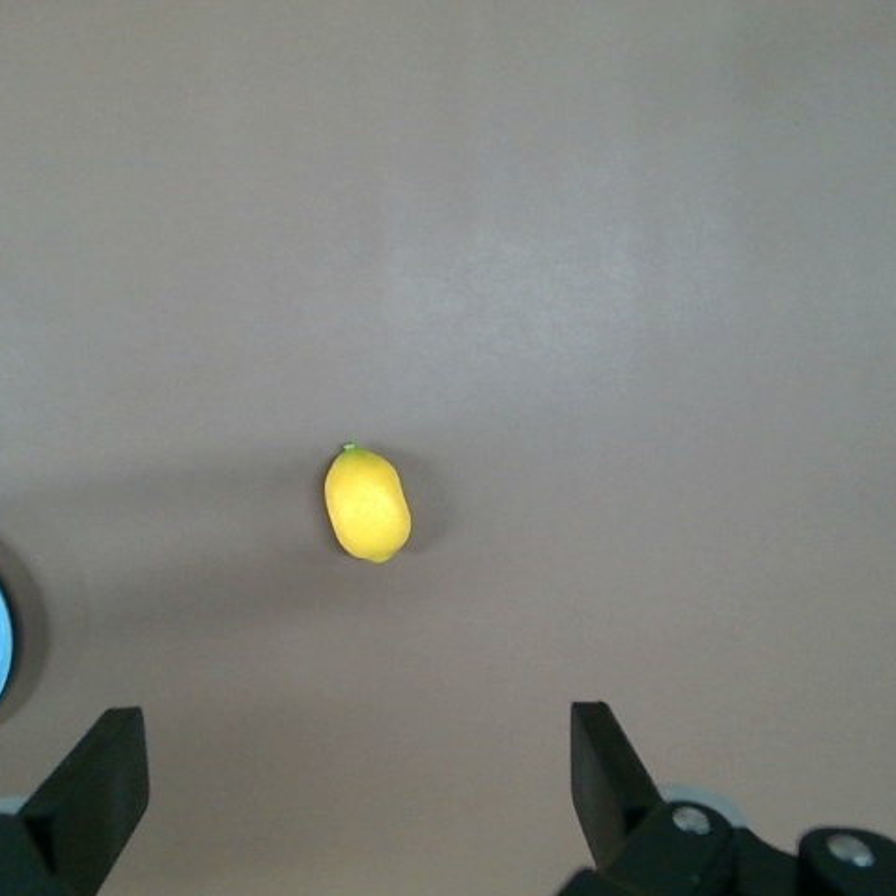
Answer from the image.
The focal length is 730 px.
How far should the jaws open to grab the lemon?
A) 1.0 inches
B) 2.2 inches
C) 1.5 inches
-> B
I need the length of the lemon.
A) 2.0 inches
B) 3.7 inches
-> B
For this image, determine the depth of the lemon.
A) 10.3 inches
B) 21.0 inches
-> B
